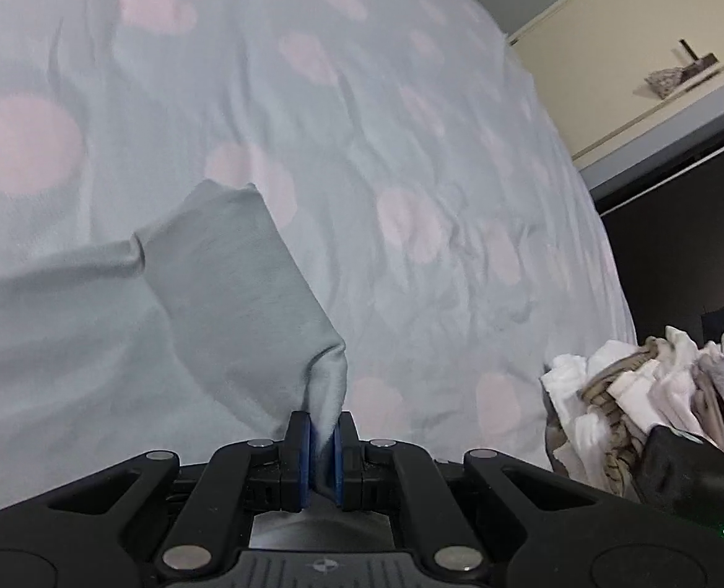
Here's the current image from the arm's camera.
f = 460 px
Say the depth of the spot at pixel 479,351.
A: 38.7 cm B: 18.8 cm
A: 38.7 cm
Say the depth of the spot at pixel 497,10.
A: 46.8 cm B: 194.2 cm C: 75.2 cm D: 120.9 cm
B: 194.2 cm
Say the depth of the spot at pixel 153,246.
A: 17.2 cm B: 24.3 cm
A: 17.2 cm
